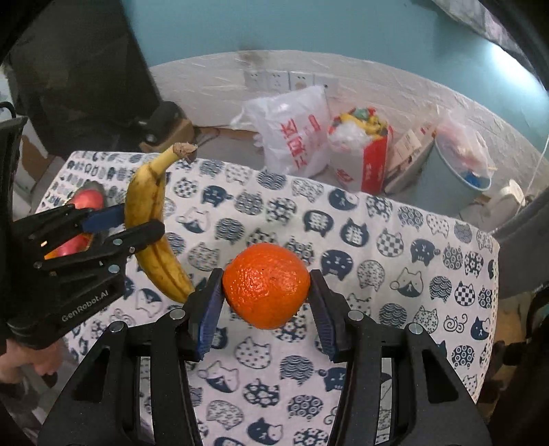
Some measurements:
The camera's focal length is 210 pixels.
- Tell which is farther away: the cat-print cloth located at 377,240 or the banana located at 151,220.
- The cat-print cloth is deeper.
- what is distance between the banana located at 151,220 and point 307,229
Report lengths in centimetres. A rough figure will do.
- My estimate is 18 centimetres.
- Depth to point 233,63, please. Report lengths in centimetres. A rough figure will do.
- Looks like 61 centimetres.
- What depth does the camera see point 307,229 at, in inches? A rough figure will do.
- Maybe 10 inches.
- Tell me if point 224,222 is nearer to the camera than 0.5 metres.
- Yes
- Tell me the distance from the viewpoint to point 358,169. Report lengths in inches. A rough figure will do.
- Its depth is about 21 inches.
